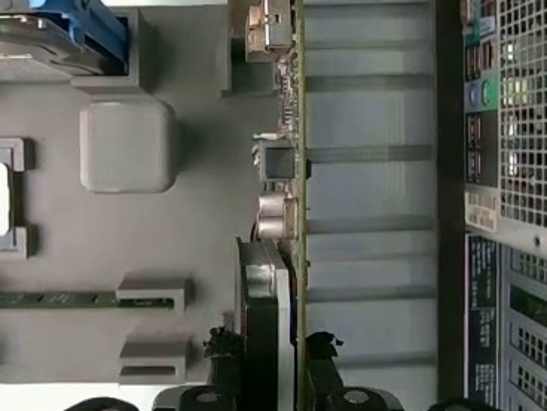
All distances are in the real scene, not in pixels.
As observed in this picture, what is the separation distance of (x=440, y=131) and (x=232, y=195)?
0.385 feet

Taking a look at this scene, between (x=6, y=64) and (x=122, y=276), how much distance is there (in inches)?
5.47

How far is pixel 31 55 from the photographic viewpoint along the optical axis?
0.684 ft

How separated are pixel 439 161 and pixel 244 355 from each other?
8.31 inches

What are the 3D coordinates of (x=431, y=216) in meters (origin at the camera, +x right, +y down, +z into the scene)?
(0.089, 0.006, 0.337)

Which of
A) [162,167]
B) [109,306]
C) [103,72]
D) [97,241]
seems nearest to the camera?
[162,167]

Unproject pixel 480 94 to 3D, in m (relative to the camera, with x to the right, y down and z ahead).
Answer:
(0.104, -0.056, 0.297)

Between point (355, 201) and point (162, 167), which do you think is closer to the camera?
point (162, 167)

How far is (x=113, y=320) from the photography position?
0.327m

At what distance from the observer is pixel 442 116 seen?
1.038 feet

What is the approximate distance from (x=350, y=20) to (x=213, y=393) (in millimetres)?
257

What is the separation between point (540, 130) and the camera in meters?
0.247

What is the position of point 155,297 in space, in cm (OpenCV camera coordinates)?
(-6.2, 4.7, 30.4)

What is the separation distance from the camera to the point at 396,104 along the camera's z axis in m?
0.329

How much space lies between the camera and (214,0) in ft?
1.041

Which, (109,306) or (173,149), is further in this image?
(109,306)

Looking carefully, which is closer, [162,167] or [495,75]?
[162,167]

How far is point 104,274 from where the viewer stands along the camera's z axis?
324 mm

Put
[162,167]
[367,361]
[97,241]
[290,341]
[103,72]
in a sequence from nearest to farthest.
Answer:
[290,341] < [162,167] < [103,72] < [97,241] < [367,361]

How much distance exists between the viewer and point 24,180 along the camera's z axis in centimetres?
31.4

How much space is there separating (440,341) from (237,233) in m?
0.127

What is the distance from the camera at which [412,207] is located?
13.21 inches

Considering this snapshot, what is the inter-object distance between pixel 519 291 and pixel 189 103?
7.83 inches
